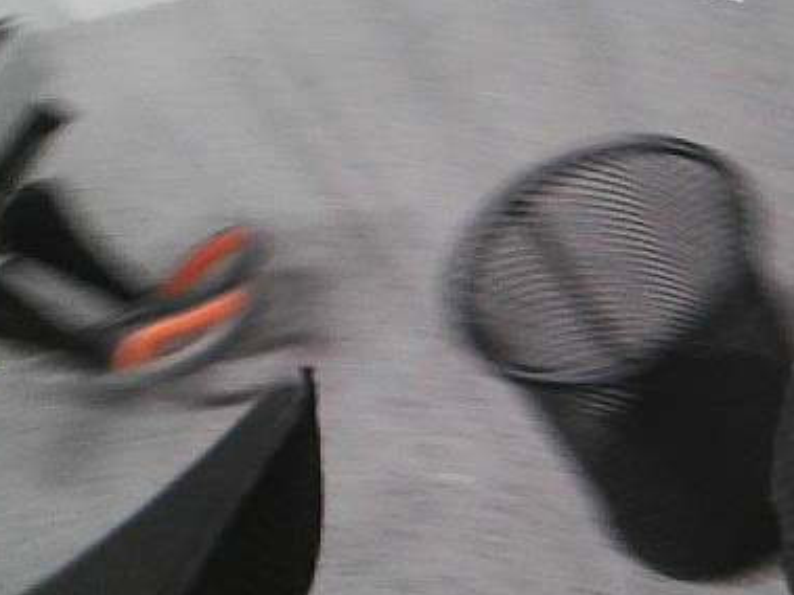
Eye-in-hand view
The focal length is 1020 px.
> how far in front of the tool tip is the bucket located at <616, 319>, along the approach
Counting only the direction the gripper points, the bucket located at <616, 319> is ahead of the jaw tips by 198 mm.
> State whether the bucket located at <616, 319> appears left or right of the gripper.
From the hand's current position, the bucket located at <616, 319> is to the right.
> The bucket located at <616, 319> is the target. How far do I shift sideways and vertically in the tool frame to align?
Aligning the claw with the bucket located at <616, 319> in gripper coordinates takes 24 mm to the right and 92 mm down.
